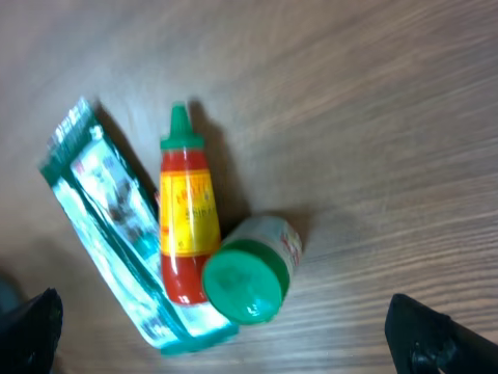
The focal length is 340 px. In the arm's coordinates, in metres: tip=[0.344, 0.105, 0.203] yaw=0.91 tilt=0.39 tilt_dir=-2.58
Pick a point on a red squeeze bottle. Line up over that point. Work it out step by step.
Red squeeze bottle: pixel (189, 216)
Going straight down, the gripper lands at: (317, 157)
Offset right in the image ≈ -0.101 m
Offset up in the image ≈ -0.052 m
Image right, in the arm's axes = (cos(yaw), sin(yaw)) = (cos(0.91), sin(0.91)) = (0.614, 0.790)
Image up, in the arm's axes = (-sin(yaw), cos(yaw)) = (-0.790, 0.614)
Move = offset right × image right + offset up × image up = -0.101 × (0.614, 0.790) + (-0.052) × (-0.790, 0.614) = (-0.021, -0.112) m
Target = tip + move = (0.344, 0.105) + (-0.021, -0.112) = (0.323, -0.007) m
Length of the move = √((-0.021)² + (-0.112)²) = 0.114 m
Already lined up (within 0.02 m)? 0.114 ≥ 0.02, so no
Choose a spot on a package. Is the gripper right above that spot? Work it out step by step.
Package: pixel (104, 198)
Going straight down, the gripper lands at: (317, 157)
Offset right in the image ≈ -0.223 m
Offset up in the image ≈ -0.062 m
Image right, in the arm's axes = (cos(yaw), sin(yaw)) = (cos(0.91), sin(0.91)) = (0.614, 0.790)
Image up, in the arm's axes = (-sin(yaw), cos(yaw)) = (-0.790, 0.614)
Move = offset right × image right + offset up × image up = -0.223 × (0.614, 0.790) + (-0.062) × (-0.790, 0.614) = (-0.088, -0.214) m
Target = tip + move = (0.344, 0.105) + (-0.088, -0.214) = (0.256, -0.109) m
Length of the move = √((-0.088)² + (-0.214)²) = 0.231 m
Lined up (within 0.02 m)? 0.231 ≥ 0.02, so no
